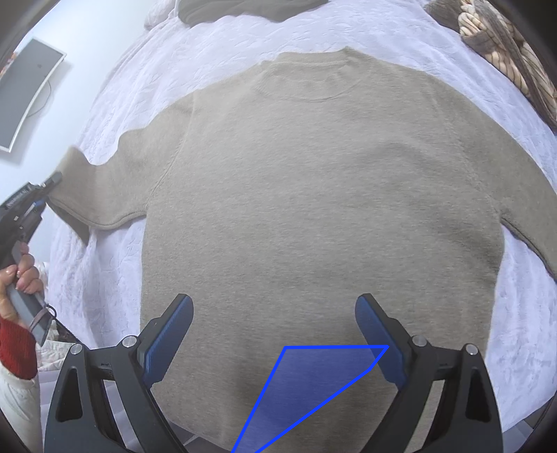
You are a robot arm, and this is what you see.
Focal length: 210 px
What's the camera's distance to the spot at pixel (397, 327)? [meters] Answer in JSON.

{"answer_m": 0.077}

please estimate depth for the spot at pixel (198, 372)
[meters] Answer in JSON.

{"answer_m": 0.198}

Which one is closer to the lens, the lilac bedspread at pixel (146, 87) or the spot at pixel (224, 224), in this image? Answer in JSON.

{"answer": "spot at pixel (224, 224)"}

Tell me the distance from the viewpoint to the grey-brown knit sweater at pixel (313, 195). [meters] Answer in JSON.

{"answer_m": 0.200}

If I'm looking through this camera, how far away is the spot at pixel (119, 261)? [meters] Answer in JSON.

{"answer_m": 0.272}

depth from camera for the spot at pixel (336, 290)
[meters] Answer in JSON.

{"answer_m": 0.179}

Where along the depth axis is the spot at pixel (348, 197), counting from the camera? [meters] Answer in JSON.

{"answer_m": 0.190}

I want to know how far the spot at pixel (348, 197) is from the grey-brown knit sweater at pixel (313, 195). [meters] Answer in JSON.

{"answer_m": 0.034}

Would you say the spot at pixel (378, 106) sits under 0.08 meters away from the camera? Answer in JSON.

{"answer": false}

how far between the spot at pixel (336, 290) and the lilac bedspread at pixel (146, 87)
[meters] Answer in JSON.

{"answer_m": 0.483}

